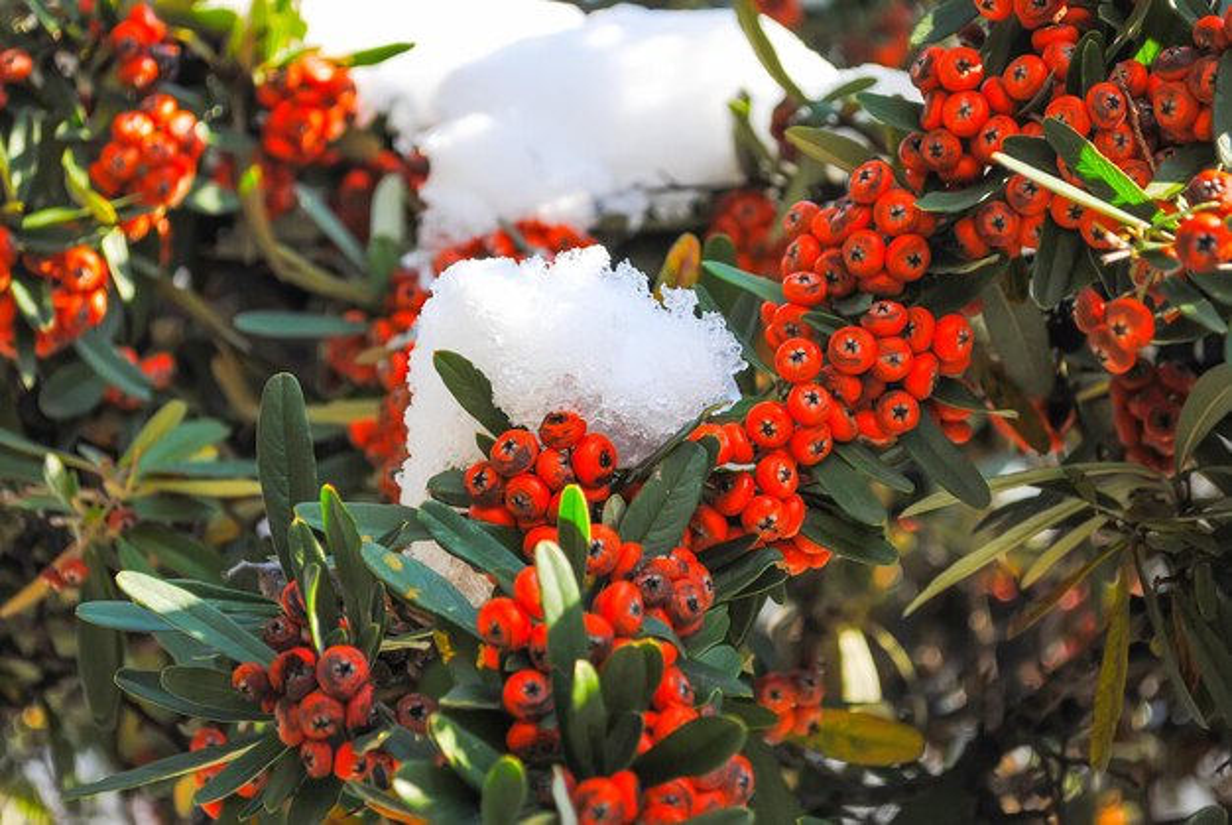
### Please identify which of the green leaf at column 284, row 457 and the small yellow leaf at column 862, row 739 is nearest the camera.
the green leaf

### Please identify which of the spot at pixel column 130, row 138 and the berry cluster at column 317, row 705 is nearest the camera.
the berry cluster at column 317, row 705

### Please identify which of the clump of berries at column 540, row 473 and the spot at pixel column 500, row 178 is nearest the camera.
the clump of berries at column 540, row 473

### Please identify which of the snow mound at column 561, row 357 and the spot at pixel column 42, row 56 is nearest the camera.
the snow mound at column 561, row 357

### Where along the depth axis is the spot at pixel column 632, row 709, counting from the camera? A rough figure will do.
26 cm

